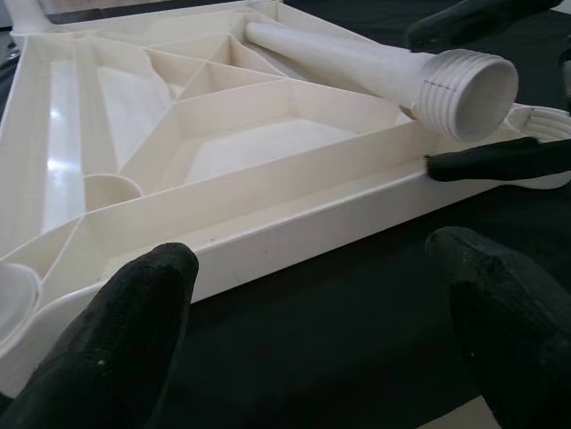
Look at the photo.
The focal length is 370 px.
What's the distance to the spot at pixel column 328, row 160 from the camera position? Depth: 0.196m.
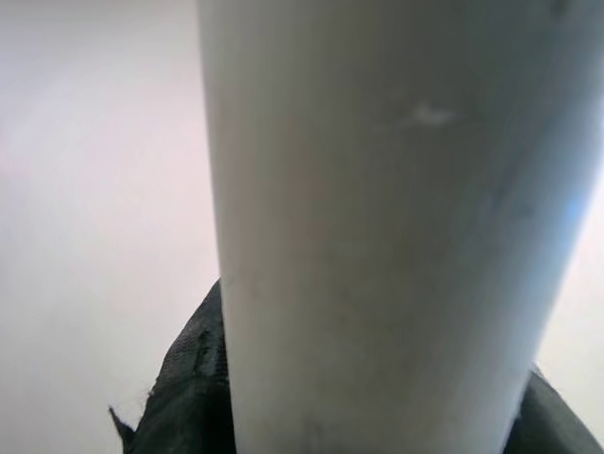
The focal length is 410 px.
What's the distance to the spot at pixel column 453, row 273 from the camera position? Depth: 0.054m.
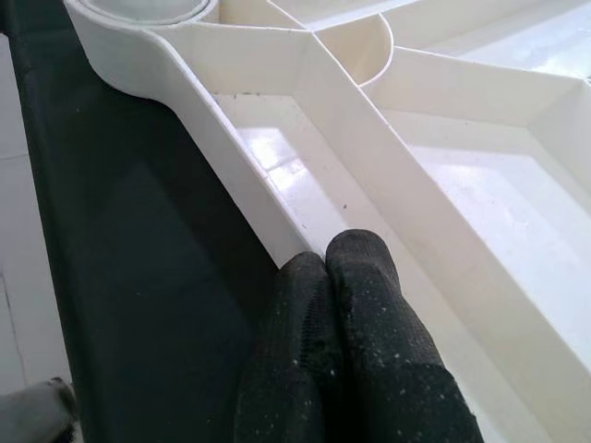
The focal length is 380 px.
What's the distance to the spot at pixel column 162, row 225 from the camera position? Depth: 0.129m.
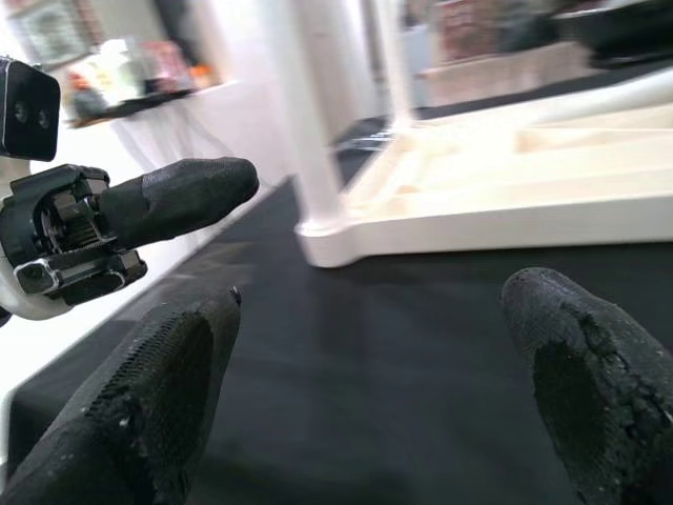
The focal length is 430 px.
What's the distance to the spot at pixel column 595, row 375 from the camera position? Depth: 0.066m.
